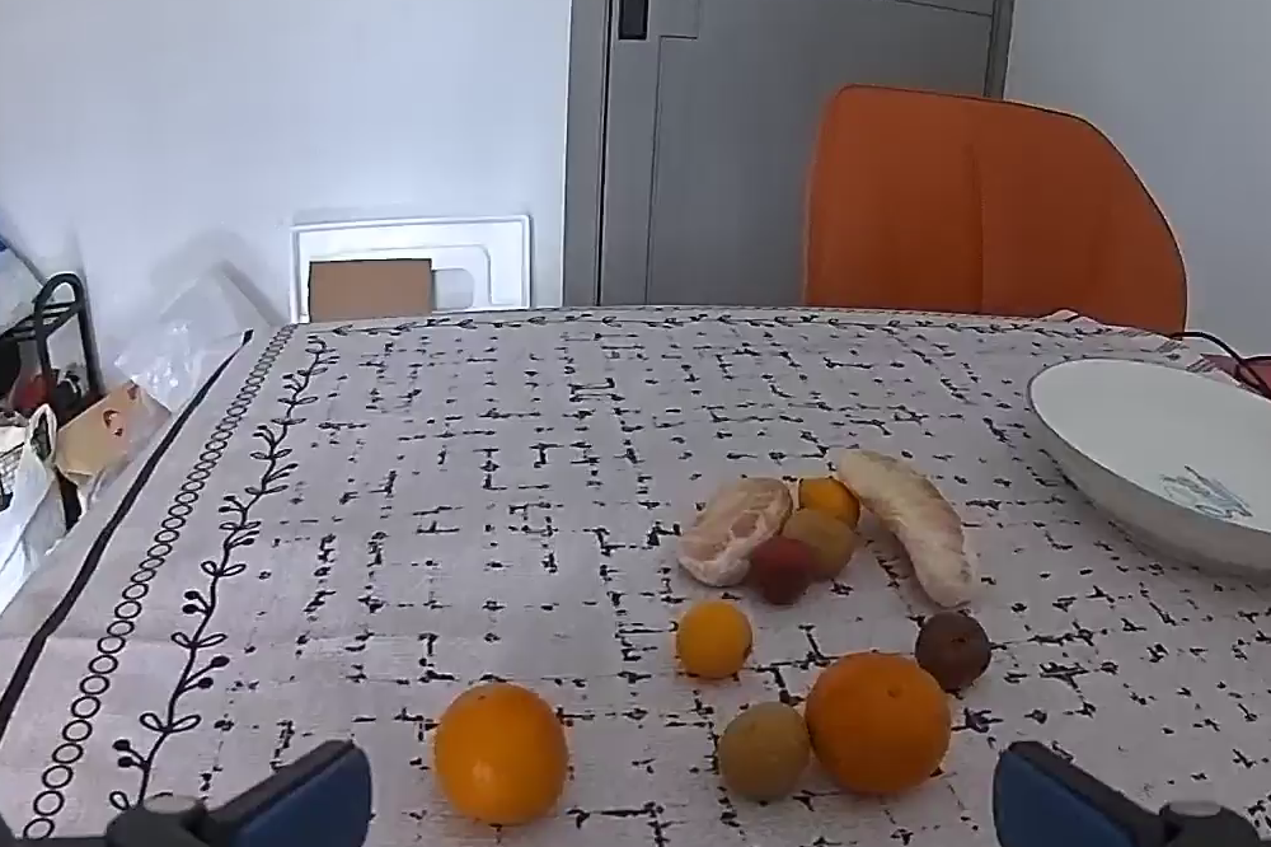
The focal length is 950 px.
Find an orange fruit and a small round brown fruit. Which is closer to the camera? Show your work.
Orange fruit: at (502, 752), depth ≈ 23.3 cm
Small round brown fruit: at (953, 649), depth ≈ 30.2 cm
Compare the depths: 23.3 < 30.2
Closer: orange fruit
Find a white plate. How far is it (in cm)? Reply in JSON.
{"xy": [1201, 464], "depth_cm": 47.0}
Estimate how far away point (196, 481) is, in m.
0.393
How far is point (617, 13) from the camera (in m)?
1.563
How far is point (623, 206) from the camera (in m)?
1.755
